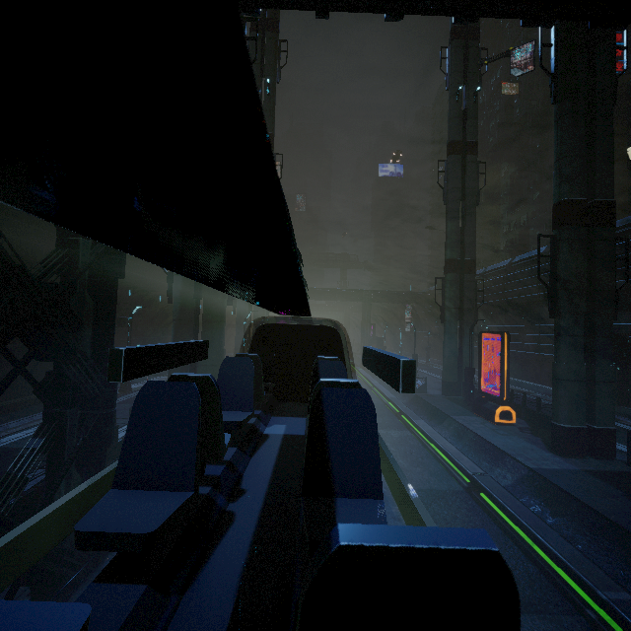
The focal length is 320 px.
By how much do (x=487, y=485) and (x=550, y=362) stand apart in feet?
83.6

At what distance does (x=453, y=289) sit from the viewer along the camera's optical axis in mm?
23297

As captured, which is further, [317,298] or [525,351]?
[317,298]

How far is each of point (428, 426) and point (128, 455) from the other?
1732cm

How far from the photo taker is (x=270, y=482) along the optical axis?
315 cm

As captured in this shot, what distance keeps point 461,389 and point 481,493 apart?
13.0 m

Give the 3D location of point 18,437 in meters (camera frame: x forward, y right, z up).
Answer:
(12.18, -11.48, -4.70)

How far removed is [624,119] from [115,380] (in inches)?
4338

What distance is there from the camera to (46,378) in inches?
210

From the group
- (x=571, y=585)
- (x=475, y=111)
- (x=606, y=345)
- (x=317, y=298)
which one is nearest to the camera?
(x=571, y=585)

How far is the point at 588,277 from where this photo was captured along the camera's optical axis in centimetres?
1289

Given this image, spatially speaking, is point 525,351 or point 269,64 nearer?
point 269,64

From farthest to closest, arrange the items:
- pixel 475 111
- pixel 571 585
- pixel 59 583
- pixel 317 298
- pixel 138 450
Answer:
pixel 317 298 → pixel 475 111 → pixel 571 585 → pixel 59 583 → pixel 138 450

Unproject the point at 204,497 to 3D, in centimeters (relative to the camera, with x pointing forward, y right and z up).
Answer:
(254, -89, -146)

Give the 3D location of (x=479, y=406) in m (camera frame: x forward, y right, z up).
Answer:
(17.98, 9.36, -5.20)

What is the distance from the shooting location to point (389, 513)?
32.7 feet

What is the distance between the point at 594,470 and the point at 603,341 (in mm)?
4899

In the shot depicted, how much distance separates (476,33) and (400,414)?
29165 millimetres

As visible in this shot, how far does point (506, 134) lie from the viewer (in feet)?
181

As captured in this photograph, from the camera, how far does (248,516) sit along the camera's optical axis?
2580mm

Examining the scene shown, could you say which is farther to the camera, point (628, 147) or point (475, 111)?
point (628, 147)

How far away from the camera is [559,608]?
6680 millimetres

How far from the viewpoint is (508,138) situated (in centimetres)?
5512
